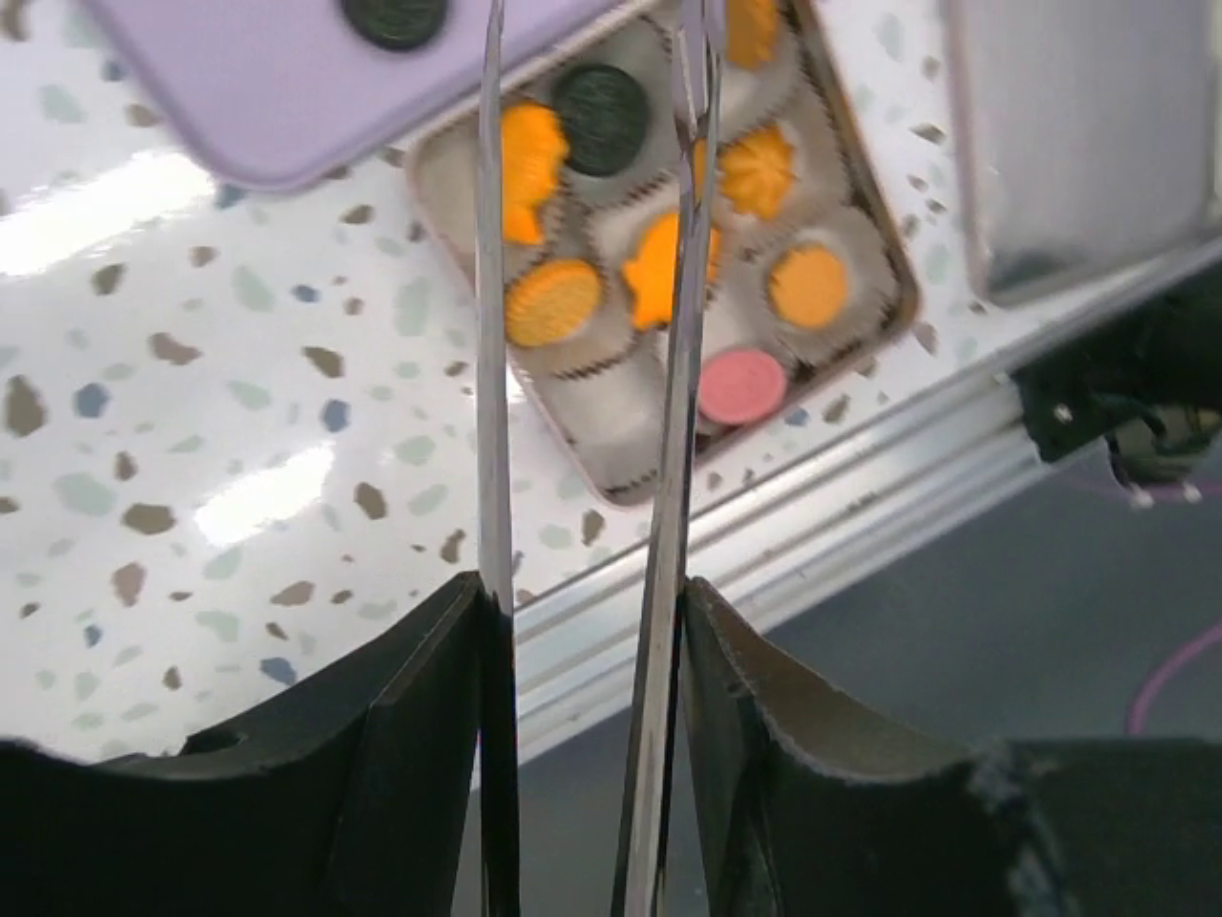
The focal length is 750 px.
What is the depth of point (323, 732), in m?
0.073
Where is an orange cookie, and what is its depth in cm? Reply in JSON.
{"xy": [554, 300], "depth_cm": 32.5}
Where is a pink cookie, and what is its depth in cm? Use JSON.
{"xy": [745, 383], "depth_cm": 36.7}
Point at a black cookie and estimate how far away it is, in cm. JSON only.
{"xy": [600, 104], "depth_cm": 32.2}
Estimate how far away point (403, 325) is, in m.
0.346
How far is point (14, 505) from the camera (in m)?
0.324
